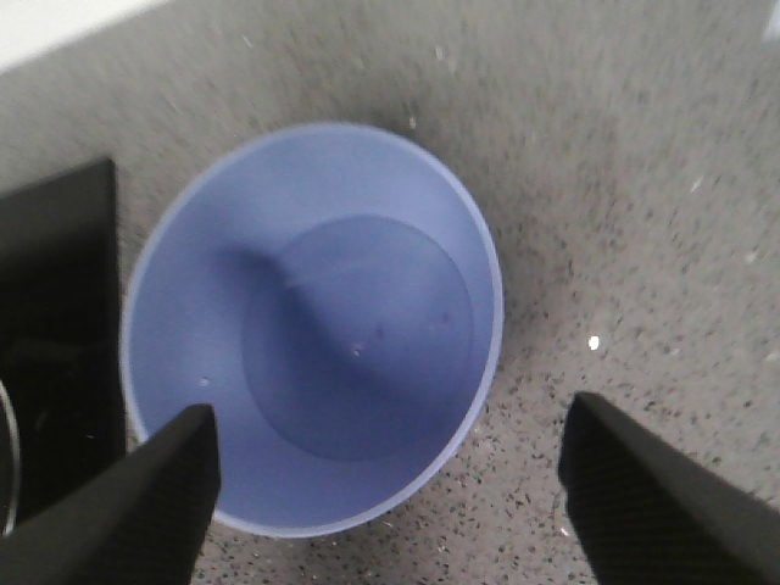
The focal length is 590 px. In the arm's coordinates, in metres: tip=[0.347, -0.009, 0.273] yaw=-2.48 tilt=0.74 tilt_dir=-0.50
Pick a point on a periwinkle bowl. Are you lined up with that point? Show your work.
Periwinkle bowl: at (316, 328)
Spot straight below the gripper: (518, 452)
Error right in the image ≈ -0.090 m
Error up in the image ≈ 0.061 m
Image right, in the arm's axes = (cos(yaw), sin(yaw)) = (cos(-2.48), sin(-2.48)) = (-0.789, -0.614)
Image up, in the arm's axes = (-sin(yaw), cos(yaw)) = (0.614, -0.789)
Move = error right * image right + error up * image up = -0.090 * (-0.789, -0.614) + 0.061 * (0.614, -0.789) = (0.108, 0.007) m
New position = tip + move = (0.347, -0.009) + (0.108, 0.007) = (0.455, -0.002) m
Distance to move = sqrt(0.108^2 + 0.007^2) = 0.108 m
Lined up (within 0.02 m)? 0.108 >= 0.02, so no
